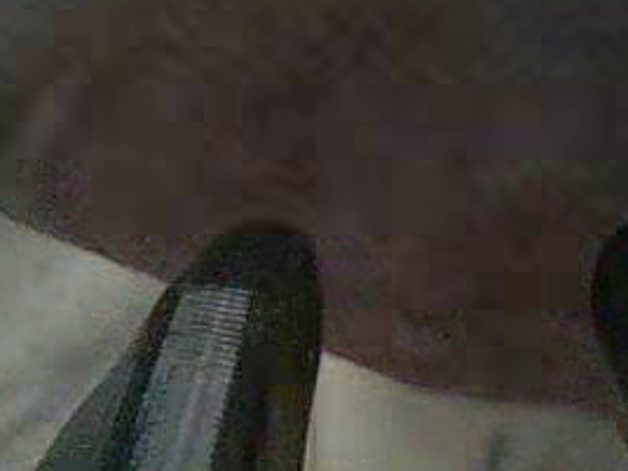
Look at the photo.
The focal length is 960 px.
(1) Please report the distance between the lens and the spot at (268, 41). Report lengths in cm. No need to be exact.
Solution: 16 cm.
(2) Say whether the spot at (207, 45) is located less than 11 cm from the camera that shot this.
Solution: no
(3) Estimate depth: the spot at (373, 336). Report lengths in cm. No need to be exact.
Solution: Estimated at 20 cm.
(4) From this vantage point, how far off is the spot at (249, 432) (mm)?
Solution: Looks like 67 mm.
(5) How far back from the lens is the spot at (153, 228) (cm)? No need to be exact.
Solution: Around 20 cm.
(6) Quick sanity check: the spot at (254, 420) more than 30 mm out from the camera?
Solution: yes
